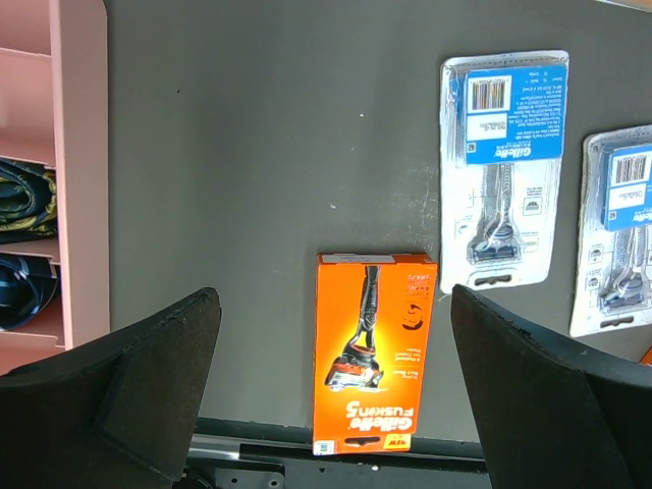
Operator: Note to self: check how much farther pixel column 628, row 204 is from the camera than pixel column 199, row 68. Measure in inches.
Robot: about 1.8 inches
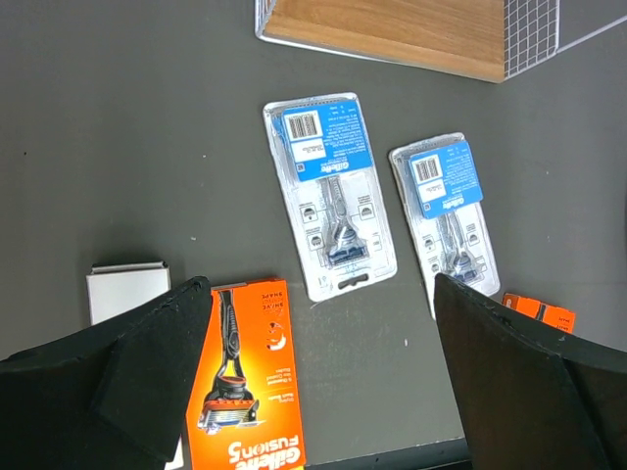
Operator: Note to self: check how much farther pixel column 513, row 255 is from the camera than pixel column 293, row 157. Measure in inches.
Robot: about 4.6 inches
